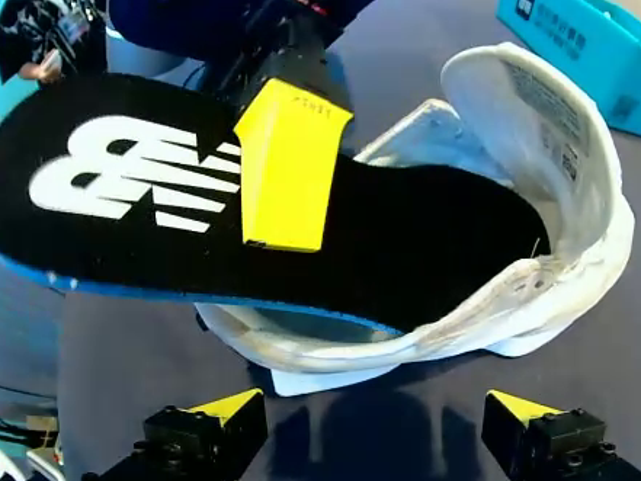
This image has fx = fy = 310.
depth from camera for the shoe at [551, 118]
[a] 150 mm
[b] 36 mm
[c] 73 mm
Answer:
[c] 73 mm
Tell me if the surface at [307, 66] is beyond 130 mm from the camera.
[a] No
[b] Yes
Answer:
[a] No
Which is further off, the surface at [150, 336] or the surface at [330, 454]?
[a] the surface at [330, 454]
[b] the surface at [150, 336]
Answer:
[b] the surface at [150, 336]
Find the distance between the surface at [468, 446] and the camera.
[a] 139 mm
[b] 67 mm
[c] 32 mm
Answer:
[a] 139 mm
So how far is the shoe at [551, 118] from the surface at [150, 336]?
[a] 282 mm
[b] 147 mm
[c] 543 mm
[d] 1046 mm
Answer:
[a] 282 mm
